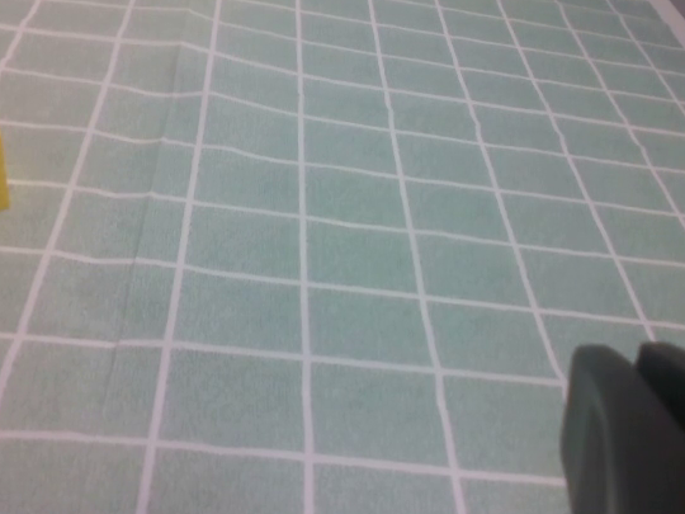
> how far away is the surface at (x=278, y=330) from the camera in this shot
A. 0.146m
B. 0.300m
C. 1.277m
D. 0.619m
B
> What's the straight distance from the surface at (x=539, y=477) over to the surface at (x=133, y=383)?
A. 0.068m
B. 0.147m
B
> Which is at a greater distance from the camera, the surface at (x=241, y=364) or the surface at (x=634, y=316)?
A. the surface at (x=241, y=364)
B. the surface at (x=634, y=316)
B
> How much distance separates the camera from the surface at (x=383, y=109)?
A. 0.854m
B. 0.444m
B
> Distance from camera to the surface at (x=539, y=477): does it exceed 0.19m?
A. Yes
B. No
A
> Estimate the camera's range to the surface at (x=566, y=72).
A. 0.323m
B. 0.528m
C. 0.863m
B
